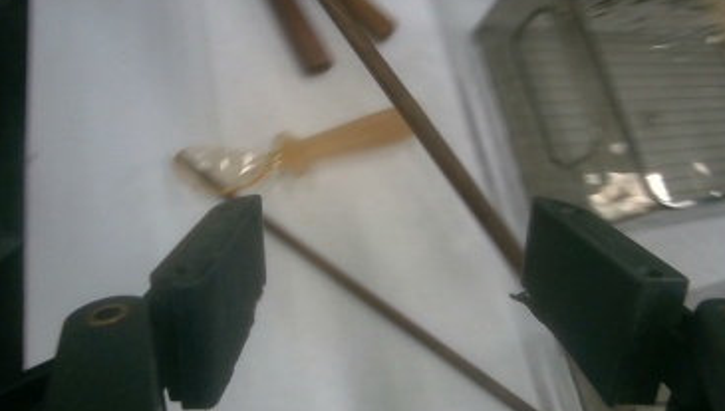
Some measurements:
**How far off is the point at x=157, y=342 from the point at x=706, y=398? (Unit: centimetres)**
~8.1 centimetres

**How far off is the point at x=416, y=290 from the point at x=481, y=310? (Unit: centimetres)**
~3.7 centimetres

**How far off is the point at x=118, y=326 from the point at x=580, y=257? (Unit: centimetres)**
~7.9 centimetres

**nearer the camera? the point at x=481, y=310 or the point at x=157, y=342**
The point at x=157, y=342

